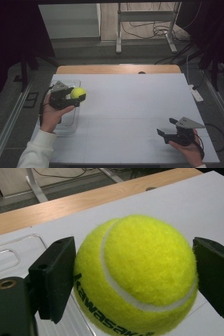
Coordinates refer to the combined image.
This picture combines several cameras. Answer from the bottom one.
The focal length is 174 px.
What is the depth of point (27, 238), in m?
0.322
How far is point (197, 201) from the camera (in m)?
0.452
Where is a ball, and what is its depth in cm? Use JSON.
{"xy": [141, 267], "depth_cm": 7.7}
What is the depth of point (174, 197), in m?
0.451
